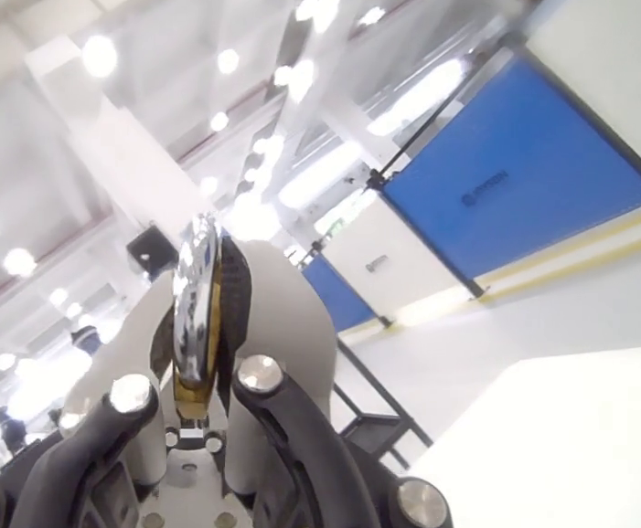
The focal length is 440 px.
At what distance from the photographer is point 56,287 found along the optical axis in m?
4.444

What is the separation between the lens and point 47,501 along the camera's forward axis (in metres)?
0.060

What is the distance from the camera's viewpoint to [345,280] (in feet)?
13.906

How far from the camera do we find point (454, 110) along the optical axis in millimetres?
2657

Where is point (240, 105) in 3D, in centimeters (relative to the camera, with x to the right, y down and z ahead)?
(-79.8, -162.9, 449.3)

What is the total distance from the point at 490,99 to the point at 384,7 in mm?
2843

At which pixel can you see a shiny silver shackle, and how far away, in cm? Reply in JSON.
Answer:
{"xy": [195, 301], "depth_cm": 10.3}

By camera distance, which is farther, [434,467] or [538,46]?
[538,46]

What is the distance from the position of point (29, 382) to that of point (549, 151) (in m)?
5.609

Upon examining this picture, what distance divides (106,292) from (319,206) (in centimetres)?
289.7

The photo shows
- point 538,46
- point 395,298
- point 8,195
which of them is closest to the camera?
point 538,46

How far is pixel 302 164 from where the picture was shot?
5723 millimetres

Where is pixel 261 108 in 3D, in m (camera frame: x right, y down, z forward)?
(-0.611, -1.660, 4.713)

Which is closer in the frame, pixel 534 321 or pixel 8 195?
pixel 534 321

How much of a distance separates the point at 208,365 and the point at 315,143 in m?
5.783

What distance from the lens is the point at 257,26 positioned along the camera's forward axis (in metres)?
3.693

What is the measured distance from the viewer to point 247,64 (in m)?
3.990

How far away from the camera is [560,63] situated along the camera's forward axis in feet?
7.120
